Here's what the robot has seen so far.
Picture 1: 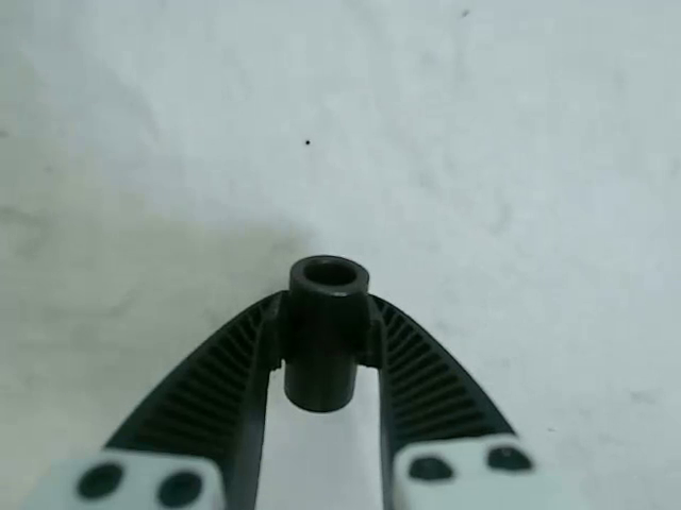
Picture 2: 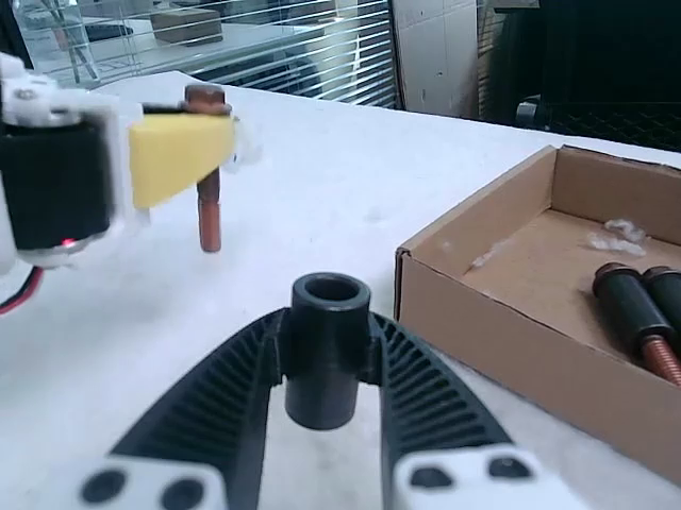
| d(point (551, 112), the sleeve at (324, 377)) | 71.4 centimetres |
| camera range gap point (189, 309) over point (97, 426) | 5.9 centimetres |
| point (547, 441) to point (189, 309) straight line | 17.4 centimetres |
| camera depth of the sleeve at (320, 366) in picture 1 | 12.1 centimetres |
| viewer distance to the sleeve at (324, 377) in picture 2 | 12.3 centimetres |
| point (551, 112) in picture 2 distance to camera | 71.9 centimetres |
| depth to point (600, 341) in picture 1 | 14.3 centimetres |
